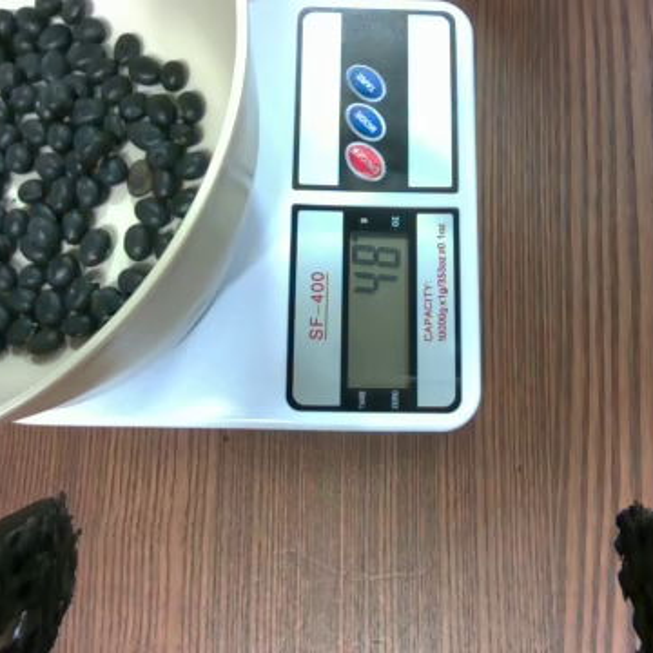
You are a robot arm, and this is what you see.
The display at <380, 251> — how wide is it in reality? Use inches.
0.8in
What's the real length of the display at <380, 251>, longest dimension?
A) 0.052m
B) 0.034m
A
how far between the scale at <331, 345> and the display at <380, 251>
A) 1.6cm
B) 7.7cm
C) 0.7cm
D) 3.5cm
D
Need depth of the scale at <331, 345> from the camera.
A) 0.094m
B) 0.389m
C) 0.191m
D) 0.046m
C
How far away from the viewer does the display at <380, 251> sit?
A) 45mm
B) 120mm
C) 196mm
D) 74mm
C
